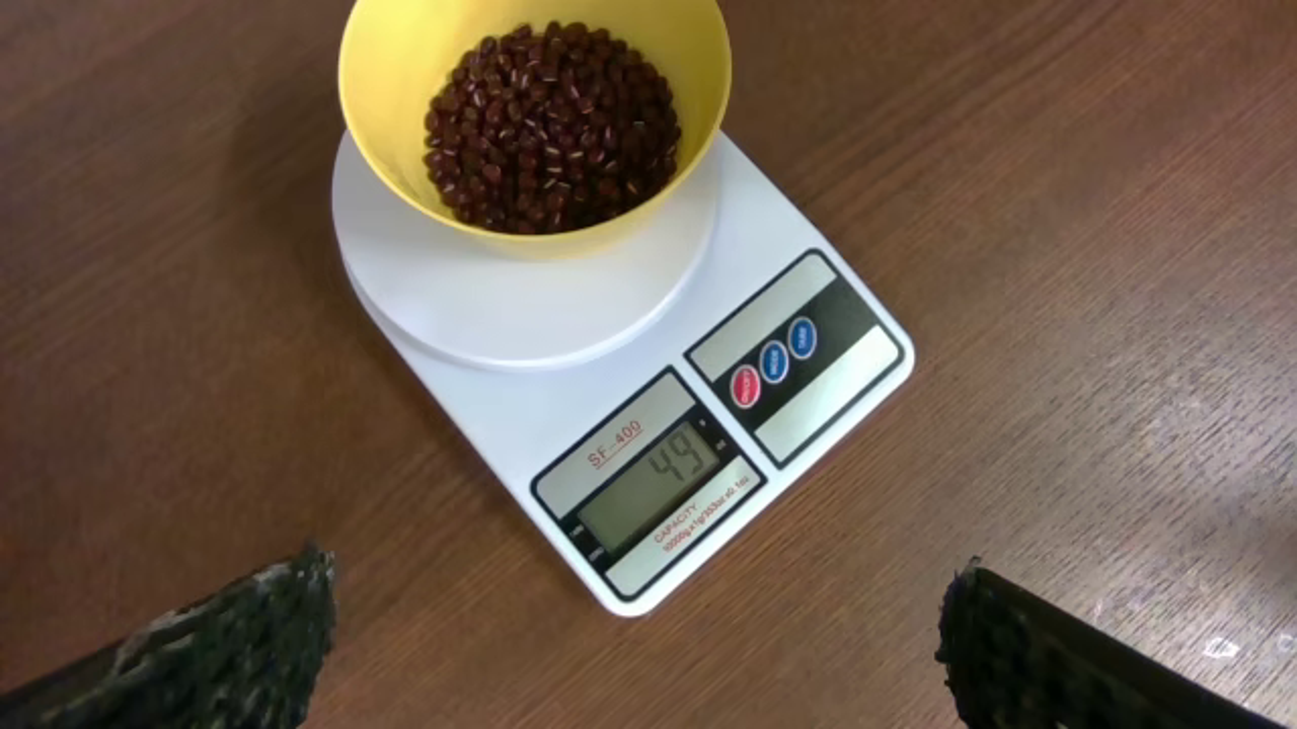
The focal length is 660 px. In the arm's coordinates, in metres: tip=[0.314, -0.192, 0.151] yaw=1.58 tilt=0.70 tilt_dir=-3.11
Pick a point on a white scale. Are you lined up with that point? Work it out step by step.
White scale: pixel (517, 314)
Going straight down, the gripper lands at: (653, 559)
Offset right in the picture ≈ -0.048 m
Offset up in the picture ≈ 0.083 m
Picture right, in the arm's axes = (cos(yaw), sin(yaw)) = (cos(1.58), sin(1.58)) = (-0.009, 1.000)
Picture up, in the arm's axes = (-sin(yaw), cos(yaw)) = (-1.000, -0.009)
Move = offset right · picture right + offset up · picture up = -0.048 · (-0.009, 1.000) + 0.083 · (-1.000, -0.009) = (-0.083, -0.049) m
Goal = tip + move = (0.314, -0.192) + (-0.083, -0.049) = (0.231, -0.241) m
Distance to move = √((-0.083)² + (-0.049)²) = 0.096 m
Lined up (within 0.02 m)? 0.096 ≥ 0.02, so no
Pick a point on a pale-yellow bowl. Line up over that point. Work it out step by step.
Pale-yellow bowl: pixel (386, 82)
Going straight down, the gripper lands at: (653, 559)
Offset right in the picture ≈ -0.089 m
Offset up in the picture ≈ 0.153 m
Picture right, in the arm's axes = (cos(yaw), sin(yaw)) = (cos(1.58), sin(1.58)) = (-0.009, 1.000)
Picture up, in the arm's axes = (-sin(yaw), cos(yaw)) = (-1.000, -0.009)
Move = offset right · picture right + offset up · picture up = -0.089 · (-0.009, 1.000) + 0.153 · (-1.000, -0.009) = (-0.152, -0.090) m
Goal = tip + move = (0.314, -0.192) + (-0.152, -0.090) = (0.162, -0.282) m
Distance to move = √((-0.152)² + (-0.090)²) = 0.177 m
Lined up before moving (within 0.02 m)? 0.177 ≥ 0.02, so no
